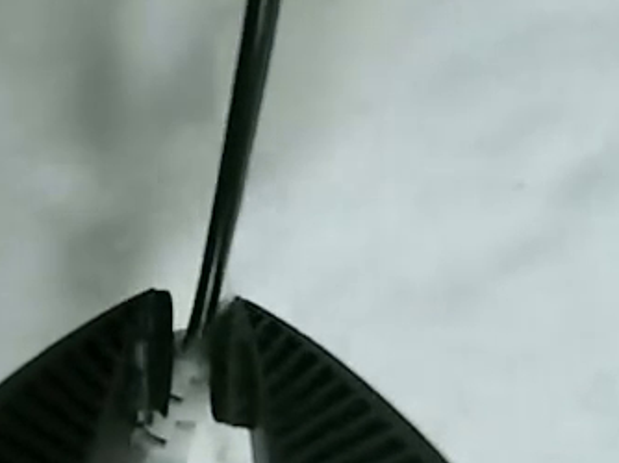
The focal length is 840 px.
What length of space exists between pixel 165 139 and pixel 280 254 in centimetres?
3.2

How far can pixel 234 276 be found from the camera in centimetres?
16.8

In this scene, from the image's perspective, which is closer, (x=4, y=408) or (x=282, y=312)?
(x=4, y=408)

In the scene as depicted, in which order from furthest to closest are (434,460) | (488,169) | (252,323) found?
(488,169)
(252,323)
(434,460)

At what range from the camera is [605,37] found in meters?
0.15

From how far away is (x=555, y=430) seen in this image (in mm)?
191

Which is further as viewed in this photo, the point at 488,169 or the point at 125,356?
the point at 488,169

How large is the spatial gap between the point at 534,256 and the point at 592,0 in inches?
1.95

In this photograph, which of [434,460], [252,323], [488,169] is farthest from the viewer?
[488,169]

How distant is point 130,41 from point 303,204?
4.4 centimetres

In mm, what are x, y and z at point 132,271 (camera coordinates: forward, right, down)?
(166, -35, 8)

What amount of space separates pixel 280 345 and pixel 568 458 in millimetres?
99

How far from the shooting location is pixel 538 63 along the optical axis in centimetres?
15.1

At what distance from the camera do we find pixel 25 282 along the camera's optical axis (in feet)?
0.54

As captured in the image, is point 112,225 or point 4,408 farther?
point 112,225

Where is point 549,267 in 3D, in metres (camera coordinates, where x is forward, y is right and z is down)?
(0.171, 0.046, 0.007)

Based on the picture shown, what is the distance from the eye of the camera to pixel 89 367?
0.367 ft

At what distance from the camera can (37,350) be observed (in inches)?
6.81

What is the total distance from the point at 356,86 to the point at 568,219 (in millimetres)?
49

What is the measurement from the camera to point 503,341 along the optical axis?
0.18 m

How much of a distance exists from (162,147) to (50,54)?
26 millimetres

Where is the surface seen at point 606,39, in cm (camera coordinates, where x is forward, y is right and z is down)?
(14.9, 5.0, -3.3)

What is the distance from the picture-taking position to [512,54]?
15.0 cm
